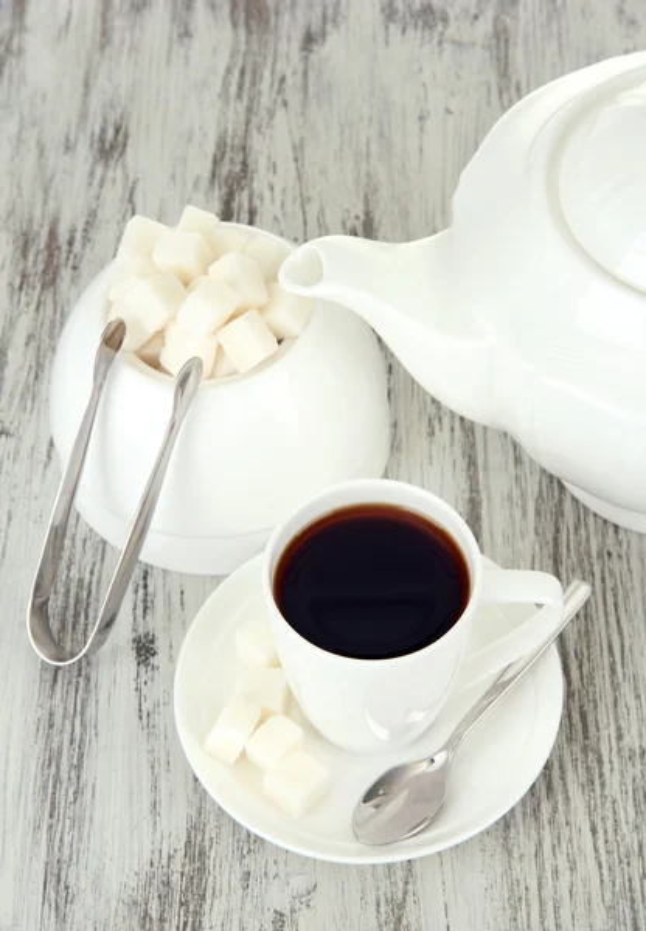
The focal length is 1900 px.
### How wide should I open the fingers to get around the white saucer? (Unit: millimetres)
114 mm, roughly.

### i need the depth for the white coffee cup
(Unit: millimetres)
Roughly 553 mm from the viewpoint.

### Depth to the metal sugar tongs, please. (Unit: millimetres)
Approximately 630 mm.

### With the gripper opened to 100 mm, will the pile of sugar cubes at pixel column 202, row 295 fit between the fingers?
Yes

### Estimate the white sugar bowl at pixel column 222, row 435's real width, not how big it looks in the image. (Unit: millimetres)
Around 115 mm across.

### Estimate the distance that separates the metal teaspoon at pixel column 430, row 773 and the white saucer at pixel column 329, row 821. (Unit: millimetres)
approx 34 mm

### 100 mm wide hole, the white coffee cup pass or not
Yes

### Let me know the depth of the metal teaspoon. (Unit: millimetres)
Approximately 582 mm.

